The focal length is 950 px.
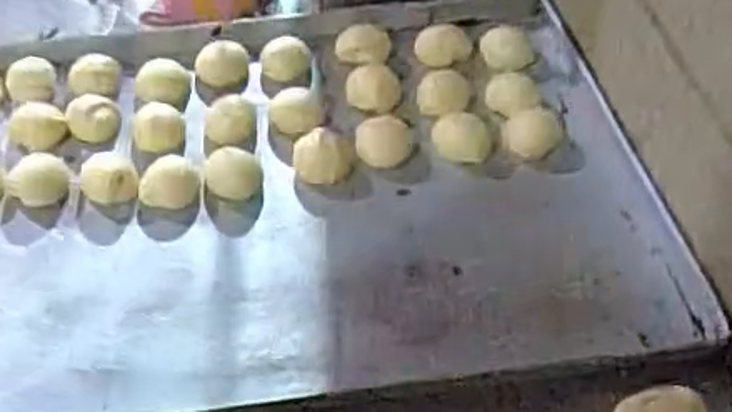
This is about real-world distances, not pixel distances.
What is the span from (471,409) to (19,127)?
499 mm

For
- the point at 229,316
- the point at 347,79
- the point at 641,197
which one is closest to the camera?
the point at 229,316

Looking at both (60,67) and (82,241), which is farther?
(60,67)

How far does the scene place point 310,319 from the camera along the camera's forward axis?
2.567 ft

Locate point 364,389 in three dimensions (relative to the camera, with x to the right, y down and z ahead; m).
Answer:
(-0.002, 0.138, 0.714)

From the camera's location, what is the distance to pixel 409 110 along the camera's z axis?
932mm

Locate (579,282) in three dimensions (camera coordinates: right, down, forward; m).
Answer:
(0.178, 0.065, 0.825)

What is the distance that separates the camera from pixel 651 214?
86.7 centimetres

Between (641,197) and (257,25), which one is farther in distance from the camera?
(257,25)

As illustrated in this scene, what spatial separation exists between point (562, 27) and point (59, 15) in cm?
71.7

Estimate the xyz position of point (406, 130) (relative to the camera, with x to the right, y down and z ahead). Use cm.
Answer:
(3.7, -7.2, 91.5)

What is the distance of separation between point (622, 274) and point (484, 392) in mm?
177

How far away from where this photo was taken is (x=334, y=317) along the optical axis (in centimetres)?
78.3

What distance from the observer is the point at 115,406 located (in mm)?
704

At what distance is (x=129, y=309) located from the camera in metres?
0.771

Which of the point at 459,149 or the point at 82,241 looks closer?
the point at 82,241

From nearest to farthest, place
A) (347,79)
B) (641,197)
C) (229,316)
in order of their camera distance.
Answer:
1. (229,316)
2. (641,197)
3. (347,79)

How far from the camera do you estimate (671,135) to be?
33.42 inches

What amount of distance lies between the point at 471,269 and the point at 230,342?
0.218m

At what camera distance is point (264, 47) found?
0.977 metres

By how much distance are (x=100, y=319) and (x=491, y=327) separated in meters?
0.320

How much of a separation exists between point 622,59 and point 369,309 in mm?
349

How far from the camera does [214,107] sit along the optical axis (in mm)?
930
